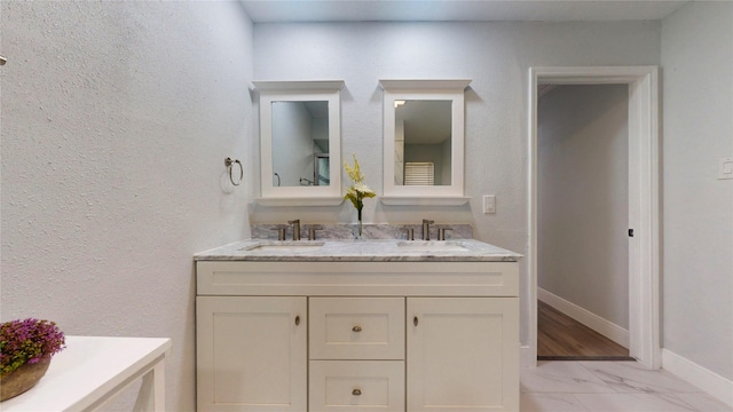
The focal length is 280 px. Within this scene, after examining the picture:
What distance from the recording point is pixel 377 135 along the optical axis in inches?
73.0

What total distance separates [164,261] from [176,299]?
0.18 meters

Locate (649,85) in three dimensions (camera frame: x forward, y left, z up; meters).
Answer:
(1.78, -1.82, 0.78)

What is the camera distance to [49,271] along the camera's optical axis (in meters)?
0.71

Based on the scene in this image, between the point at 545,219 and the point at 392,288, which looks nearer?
the point at 392,288

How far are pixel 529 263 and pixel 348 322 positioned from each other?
126 centimetres

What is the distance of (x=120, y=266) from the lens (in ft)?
2.97

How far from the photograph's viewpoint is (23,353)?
0.45 meters

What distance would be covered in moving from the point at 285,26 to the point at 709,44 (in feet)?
8.12

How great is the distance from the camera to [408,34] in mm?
1840

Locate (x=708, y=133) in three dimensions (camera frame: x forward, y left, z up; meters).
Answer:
(1.54, -1.89, 0.40)

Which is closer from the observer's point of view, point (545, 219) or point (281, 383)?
point (281, 383)

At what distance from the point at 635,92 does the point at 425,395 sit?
2297mm

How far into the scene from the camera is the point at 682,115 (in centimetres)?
167

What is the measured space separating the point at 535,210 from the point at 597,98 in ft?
4.30

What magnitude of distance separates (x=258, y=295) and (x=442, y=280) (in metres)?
0.84

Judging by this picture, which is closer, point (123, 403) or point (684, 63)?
point (123, 403)

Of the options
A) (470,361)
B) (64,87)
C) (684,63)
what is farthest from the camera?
(684,63)

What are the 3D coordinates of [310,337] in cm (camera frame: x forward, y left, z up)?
(126, 25, -59)

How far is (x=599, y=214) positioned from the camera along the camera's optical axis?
2312 millimetres

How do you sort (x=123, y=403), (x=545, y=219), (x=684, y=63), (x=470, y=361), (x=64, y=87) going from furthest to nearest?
(x=545, y=219) > (x=684, y=63) > (x=470, y=361) > (x=123, y=403) > (x=64, y=87)

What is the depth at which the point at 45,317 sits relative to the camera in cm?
70

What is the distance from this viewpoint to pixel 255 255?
1.27m
